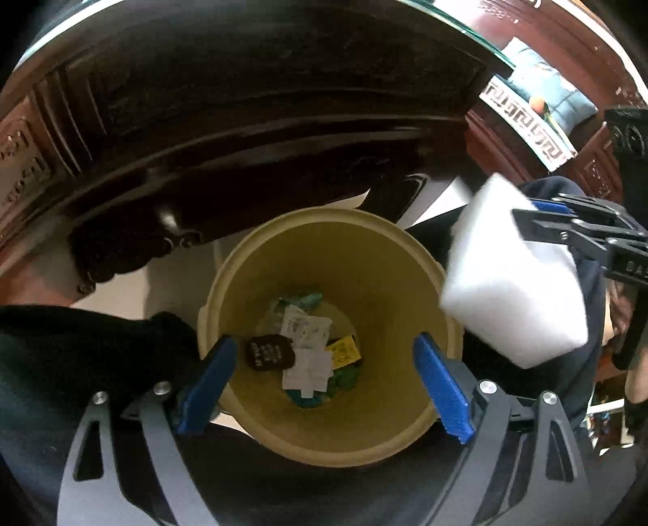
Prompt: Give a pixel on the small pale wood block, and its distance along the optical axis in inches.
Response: This photo doesn't show any small pale wood block.

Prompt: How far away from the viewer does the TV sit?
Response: This image doesn't seem to have a TV in it.

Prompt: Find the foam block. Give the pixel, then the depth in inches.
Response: [510, 279], 2.9 inches

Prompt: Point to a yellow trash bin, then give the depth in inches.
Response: [380, 283], 14.7 inches

